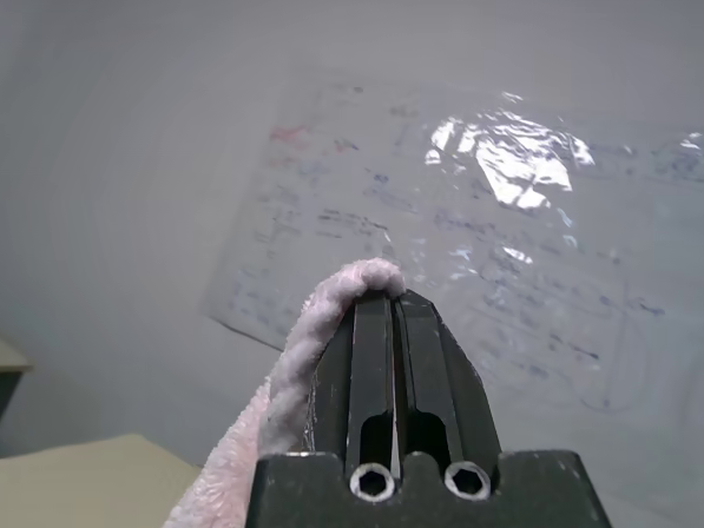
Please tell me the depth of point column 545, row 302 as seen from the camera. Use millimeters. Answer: About 1145 millimeters
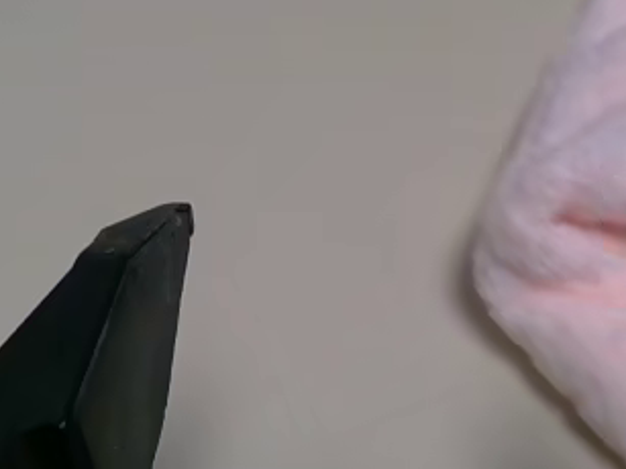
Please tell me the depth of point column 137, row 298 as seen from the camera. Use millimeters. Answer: About 99 millimeters
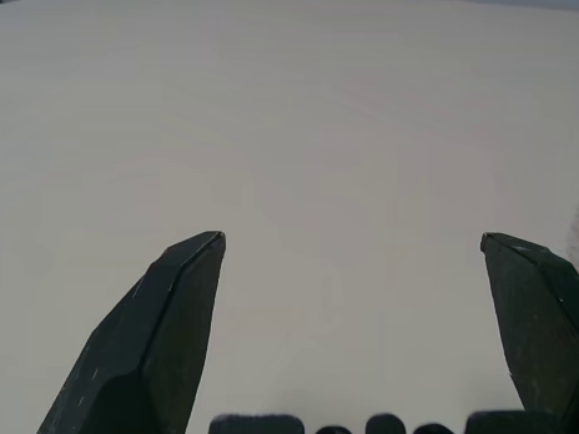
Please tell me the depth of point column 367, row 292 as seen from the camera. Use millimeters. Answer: About 247 millimeters
